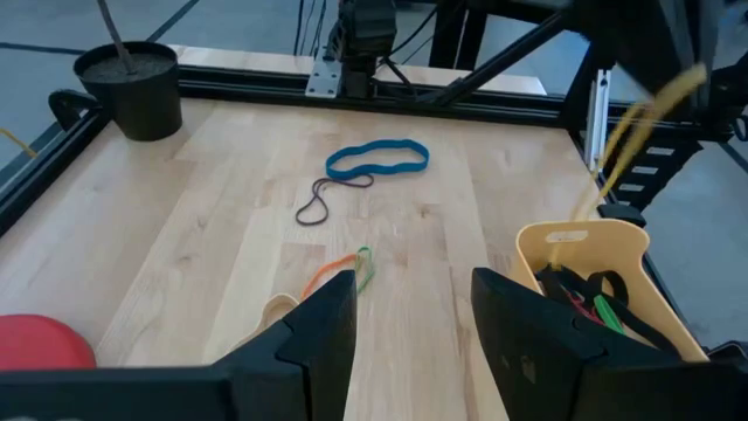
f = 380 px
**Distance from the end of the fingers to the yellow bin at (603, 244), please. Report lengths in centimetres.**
roughly 36.0 centimetres

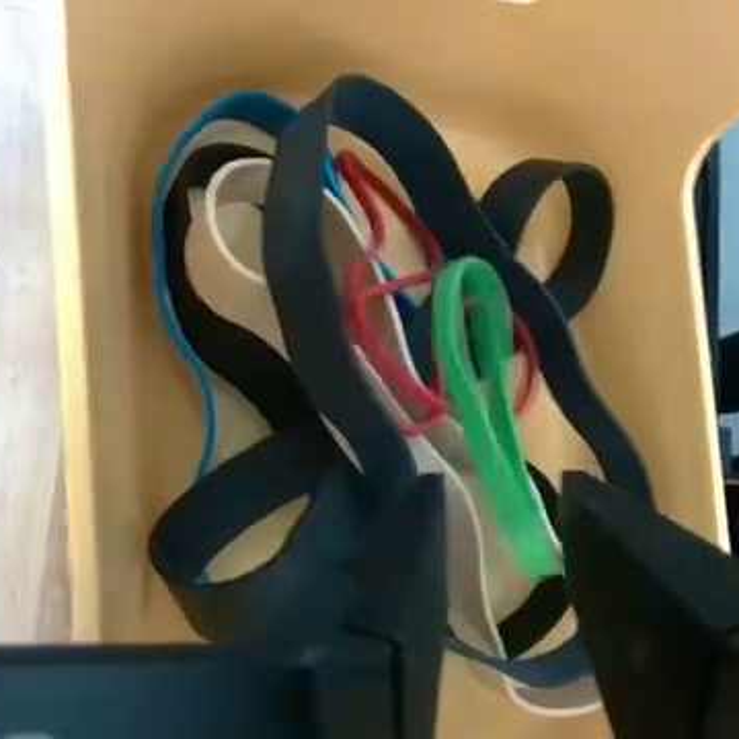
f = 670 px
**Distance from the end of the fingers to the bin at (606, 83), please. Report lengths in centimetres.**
roughly 10.9 centimetres

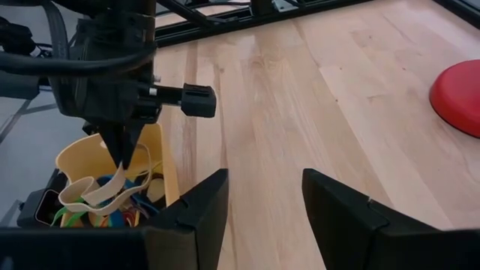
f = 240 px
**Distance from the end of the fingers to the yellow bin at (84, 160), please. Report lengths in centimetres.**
roughly 30.9 centimetres

